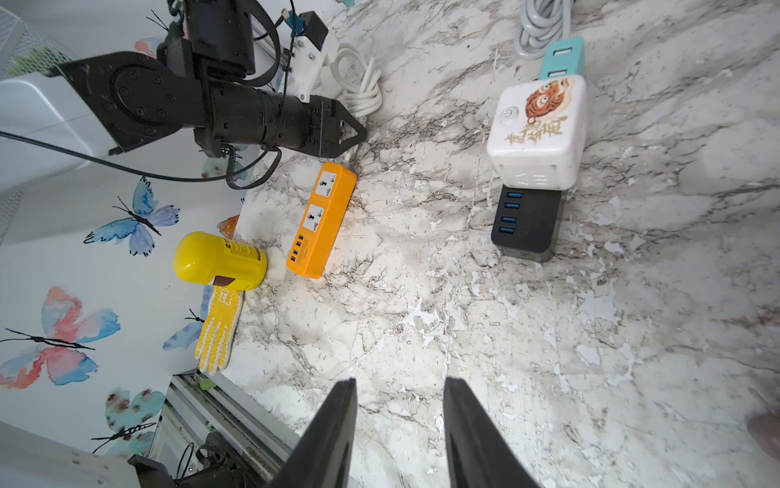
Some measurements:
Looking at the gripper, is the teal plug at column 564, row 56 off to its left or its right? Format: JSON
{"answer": "right"}
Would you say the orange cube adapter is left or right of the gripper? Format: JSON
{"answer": "left"}
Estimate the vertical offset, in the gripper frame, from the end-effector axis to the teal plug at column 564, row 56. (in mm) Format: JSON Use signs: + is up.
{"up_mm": 113}
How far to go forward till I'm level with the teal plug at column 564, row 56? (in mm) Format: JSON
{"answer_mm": 182}
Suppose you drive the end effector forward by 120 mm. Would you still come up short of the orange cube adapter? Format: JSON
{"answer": true}
